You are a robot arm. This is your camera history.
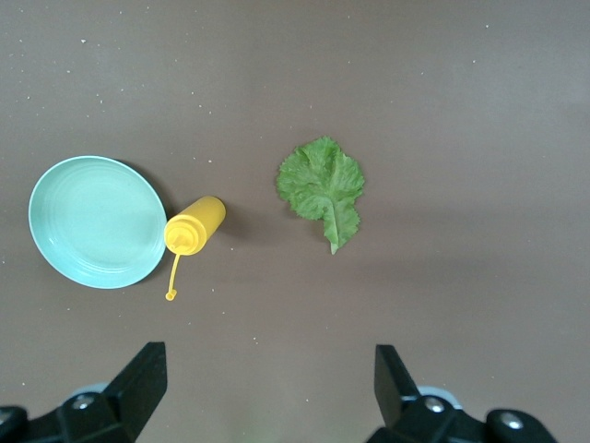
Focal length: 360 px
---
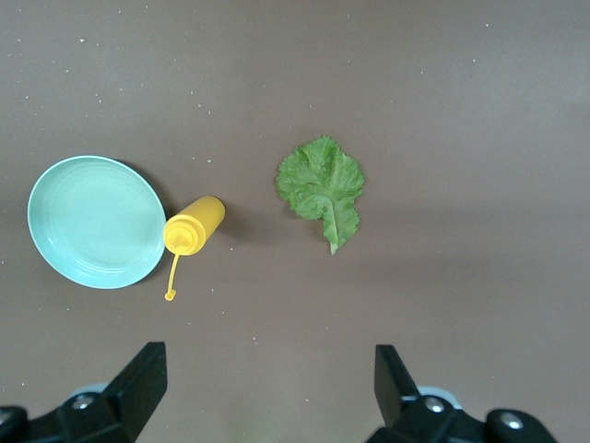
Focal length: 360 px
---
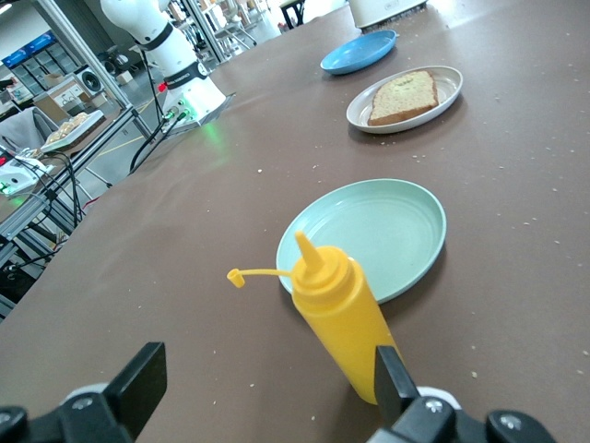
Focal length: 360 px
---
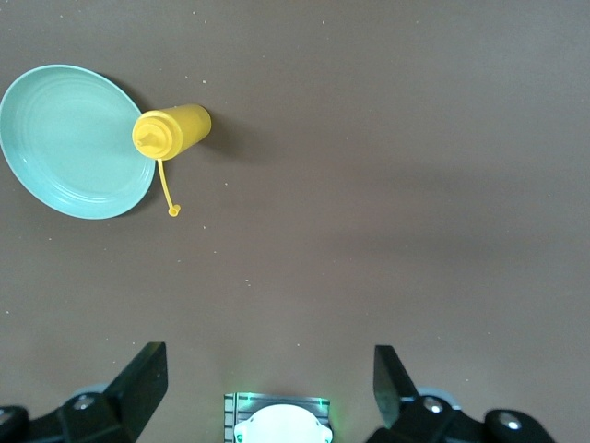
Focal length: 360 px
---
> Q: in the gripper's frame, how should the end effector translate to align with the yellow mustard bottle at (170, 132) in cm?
10.7 centimetres to the left; 12.5 centimetres up.
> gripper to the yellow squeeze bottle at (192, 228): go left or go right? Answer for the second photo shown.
Left.
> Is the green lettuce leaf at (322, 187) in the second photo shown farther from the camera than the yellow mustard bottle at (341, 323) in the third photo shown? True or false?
True.
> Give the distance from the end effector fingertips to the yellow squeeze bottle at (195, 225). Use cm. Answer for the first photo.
About 25.7 centimetres.
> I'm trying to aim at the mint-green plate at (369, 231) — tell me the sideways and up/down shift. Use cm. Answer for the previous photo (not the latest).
10.0 centimetres to the right; 1.8 centimetres up.
